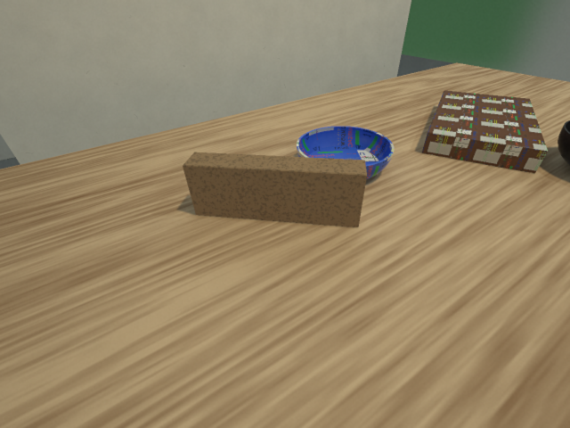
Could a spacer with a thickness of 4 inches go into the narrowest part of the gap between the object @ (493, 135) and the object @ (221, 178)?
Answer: Yes
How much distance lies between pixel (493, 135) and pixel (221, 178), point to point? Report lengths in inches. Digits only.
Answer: 13
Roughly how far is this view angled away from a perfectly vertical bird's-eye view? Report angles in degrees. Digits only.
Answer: 52
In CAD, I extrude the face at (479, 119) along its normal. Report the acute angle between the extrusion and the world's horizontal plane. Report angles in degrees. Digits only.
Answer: 90
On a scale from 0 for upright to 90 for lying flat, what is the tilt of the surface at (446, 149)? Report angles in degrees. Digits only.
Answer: 0
